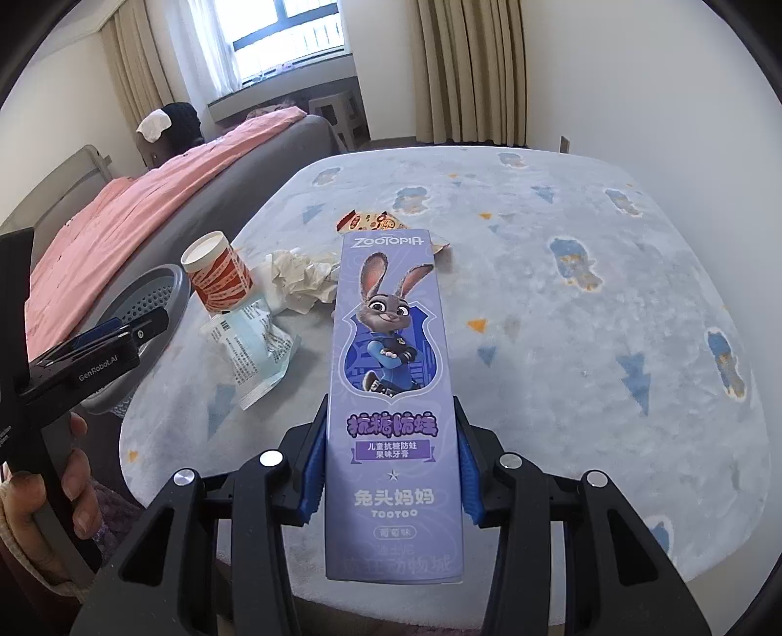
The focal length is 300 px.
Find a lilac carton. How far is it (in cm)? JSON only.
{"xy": [392, 456], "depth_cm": 9.1}
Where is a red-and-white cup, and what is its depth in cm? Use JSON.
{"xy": [221, 279], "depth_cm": 25.6}
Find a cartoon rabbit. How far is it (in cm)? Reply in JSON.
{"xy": [384, 312], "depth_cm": 12.1}
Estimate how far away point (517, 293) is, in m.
0.253
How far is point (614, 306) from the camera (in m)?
0.226
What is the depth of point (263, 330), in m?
0.230
